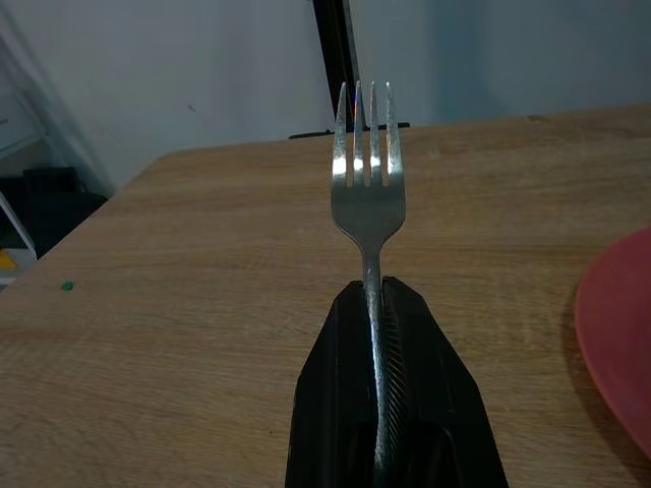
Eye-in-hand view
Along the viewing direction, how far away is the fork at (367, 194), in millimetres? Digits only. 130
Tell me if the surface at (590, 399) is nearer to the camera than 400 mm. yes
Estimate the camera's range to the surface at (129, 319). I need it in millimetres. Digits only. 298
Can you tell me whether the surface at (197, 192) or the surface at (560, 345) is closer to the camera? surface at (560, 345)
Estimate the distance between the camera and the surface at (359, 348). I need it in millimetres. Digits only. 76
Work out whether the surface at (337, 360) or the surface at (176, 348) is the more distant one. surface at (176, 348)
